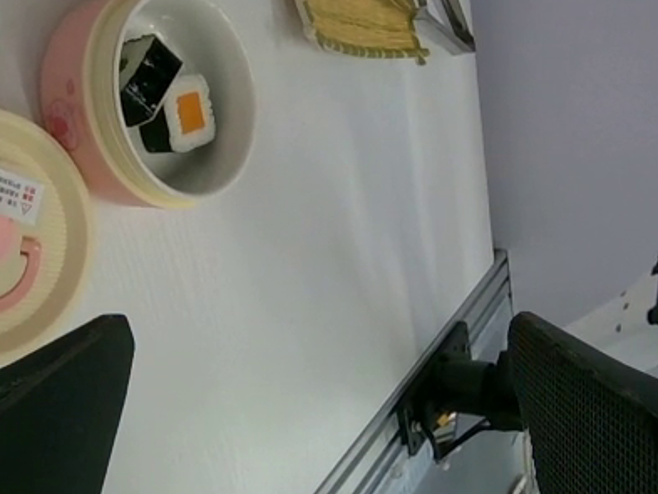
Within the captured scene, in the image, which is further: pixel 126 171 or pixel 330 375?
pixel 330 375

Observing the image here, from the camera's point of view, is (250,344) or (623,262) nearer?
(250,344)

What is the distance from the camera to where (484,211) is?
91.9 centimetres

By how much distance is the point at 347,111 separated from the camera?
0.584m

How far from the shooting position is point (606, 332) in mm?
548

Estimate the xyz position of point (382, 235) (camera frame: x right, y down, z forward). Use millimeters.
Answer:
(52, -12, 649)

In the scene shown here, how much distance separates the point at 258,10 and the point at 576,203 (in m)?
0.614

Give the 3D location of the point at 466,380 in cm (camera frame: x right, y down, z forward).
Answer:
(15.2, 14.9, 73.0)

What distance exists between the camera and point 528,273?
100.5cm

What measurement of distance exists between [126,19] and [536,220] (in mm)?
776

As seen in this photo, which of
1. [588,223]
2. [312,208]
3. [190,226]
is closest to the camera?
[190,226]

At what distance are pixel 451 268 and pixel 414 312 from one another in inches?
4.53

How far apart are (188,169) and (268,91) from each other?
0.136 metres

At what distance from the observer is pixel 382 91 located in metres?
0.638

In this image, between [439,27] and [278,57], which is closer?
[278,57]

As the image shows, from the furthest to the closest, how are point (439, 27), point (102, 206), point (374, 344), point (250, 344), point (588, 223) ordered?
point (588, 223)
point (439, 27)
point (374, 344)
point (250, 344)
point (102, 206)

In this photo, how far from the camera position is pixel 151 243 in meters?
0.388

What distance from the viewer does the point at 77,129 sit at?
0.996 feet

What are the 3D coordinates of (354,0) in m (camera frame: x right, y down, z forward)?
(0.022, -0.216, 0.573)

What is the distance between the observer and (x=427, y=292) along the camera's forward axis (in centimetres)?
75.3

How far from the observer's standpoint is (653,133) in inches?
33.08

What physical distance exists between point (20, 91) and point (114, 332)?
0.223m

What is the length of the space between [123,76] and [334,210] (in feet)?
0.938
